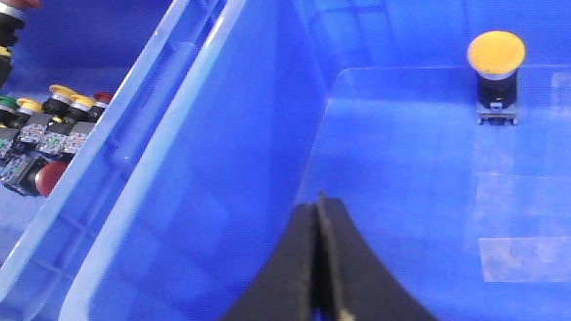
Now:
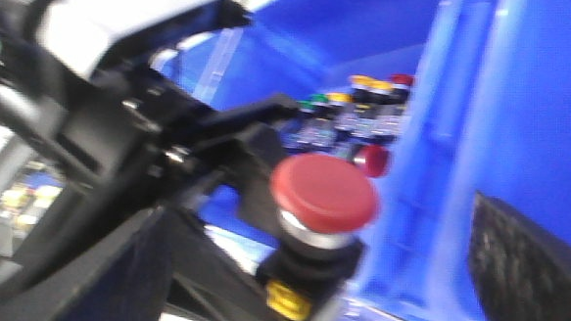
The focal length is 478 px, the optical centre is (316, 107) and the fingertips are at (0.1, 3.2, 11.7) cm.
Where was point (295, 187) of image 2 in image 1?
out of view
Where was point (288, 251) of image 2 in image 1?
out of view
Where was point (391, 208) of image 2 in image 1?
[45, 228]
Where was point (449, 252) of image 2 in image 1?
[95, 273]
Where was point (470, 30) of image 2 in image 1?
[173, 65]
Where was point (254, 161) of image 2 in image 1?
out of view
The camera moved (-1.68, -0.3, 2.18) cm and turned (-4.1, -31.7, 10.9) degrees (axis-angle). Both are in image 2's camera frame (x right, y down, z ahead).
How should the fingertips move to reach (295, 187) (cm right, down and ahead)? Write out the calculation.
In image 1: out of view, so can't triangulate
Depth by eye ≈ 15.8 cm
Right of the camera = (x − centre x) × depth / focal length = (295 − 316) × 15.8 / 478 = -0.7 cm
Down from the camera = (y − centre y) × depth / focal length = (187 − 107) × 15.8 / 478 = 2.6 cm
From the fingertips = (right, down, depth) − fingertips = (-0.7, 2.6, 15.8) − (0.1, 3.2, 11.7) = (-0.8, -0.6, 4.1) cm
Between the fingers? no
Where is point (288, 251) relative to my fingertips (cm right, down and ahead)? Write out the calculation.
In image 1: out of view, so can't triangulate
Depth by eye ≈ 16.8 cm
Right of the camera = (x − centre x) × depth / focal length = (288 − 316) × 16.8 / 478 = -1.0 cm
Down from the camera = (y − centre y) × depth / focal length = (251 − 107) × 16.8 / 478 = 5.1 cm
From the fingertips = (right, down, depth) − fingertips = (-1.0, 5.1, 16.8) − (0.1, 3.2, 11.7) = (-1.1, 1.9, 5.1) cm
Between the fingers? no
